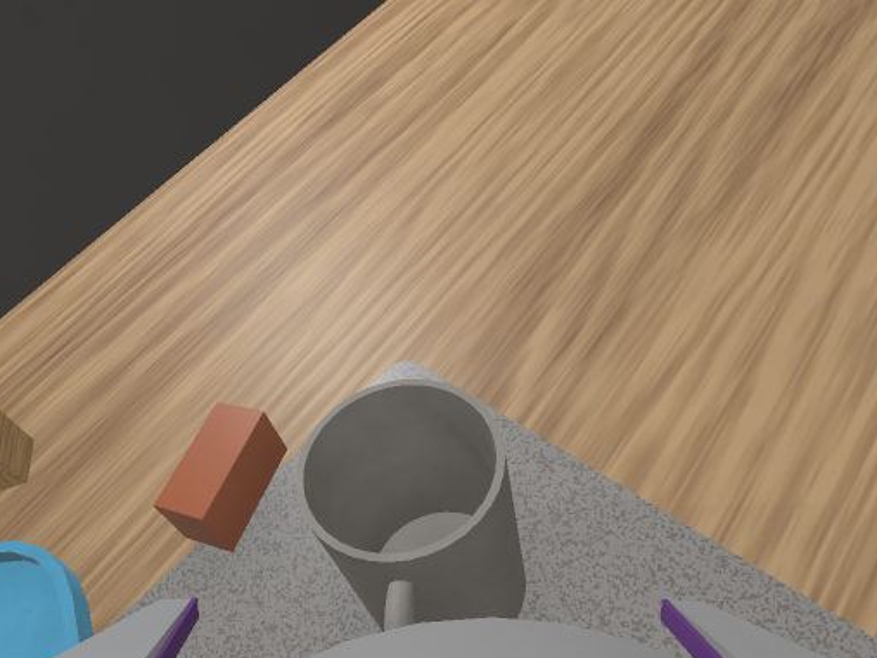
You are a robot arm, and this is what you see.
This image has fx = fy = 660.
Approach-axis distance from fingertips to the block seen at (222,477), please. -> 19.9 cm along the approach axis.
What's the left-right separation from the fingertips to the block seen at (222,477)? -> Maybe 9.4 cm left.
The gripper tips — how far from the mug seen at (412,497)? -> Looks like 18.2 cm.
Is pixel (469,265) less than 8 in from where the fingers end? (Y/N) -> N
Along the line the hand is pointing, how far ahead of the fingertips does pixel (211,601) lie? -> Looks like 18.9 cm.
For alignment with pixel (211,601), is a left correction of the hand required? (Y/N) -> Y
